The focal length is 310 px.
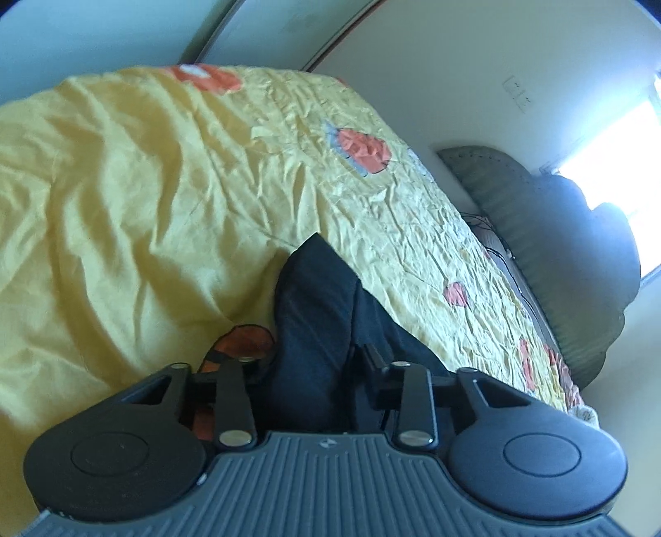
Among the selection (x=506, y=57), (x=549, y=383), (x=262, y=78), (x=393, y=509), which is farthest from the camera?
(x=506, y=57)

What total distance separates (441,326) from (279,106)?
32.3 centimetres

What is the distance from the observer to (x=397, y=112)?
1324 millimetres

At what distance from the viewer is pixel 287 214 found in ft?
0.775

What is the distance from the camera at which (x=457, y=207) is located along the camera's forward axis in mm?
1451

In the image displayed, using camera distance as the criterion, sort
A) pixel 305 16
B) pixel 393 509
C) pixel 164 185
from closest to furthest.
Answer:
1. pixel 393 509
2. pixel 164 185
3. pixel 305 16

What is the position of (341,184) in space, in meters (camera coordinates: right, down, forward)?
(0.015, -0.103, 0.330)

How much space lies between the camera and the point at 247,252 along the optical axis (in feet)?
0.612

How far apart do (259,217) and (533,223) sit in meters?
1.594

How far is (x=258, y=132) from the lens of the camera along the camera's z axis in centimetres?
25.2

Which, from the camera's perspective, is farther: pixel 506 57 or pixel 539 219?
pixel 539 219

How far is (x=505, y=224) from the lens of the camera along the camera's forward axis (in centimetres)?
138.3

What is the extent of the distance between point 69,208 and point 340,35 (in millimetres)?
1552

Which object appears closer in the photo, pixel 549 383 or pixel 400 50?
pixel 549 383

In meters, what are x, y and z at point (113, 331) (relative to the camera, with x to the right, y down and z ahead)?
(-0.089, 0.023, 0.105)

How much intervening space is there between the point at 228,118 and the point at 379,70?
137.1 cm

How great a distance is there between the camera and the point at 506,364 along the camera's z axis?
47.9 centimetres

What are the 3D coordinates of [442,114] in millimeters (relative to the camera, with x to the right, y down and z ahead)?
(554, -782, 1256)

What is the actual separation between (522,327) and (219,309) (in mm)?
859

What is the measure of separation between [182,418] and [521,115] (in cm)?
165.5

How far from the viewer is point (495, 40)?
0.965 metres

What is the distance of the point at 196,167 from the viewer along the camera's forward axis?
179 millimetres

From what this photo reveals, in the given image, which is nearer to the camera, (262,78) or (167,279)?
(167,279)
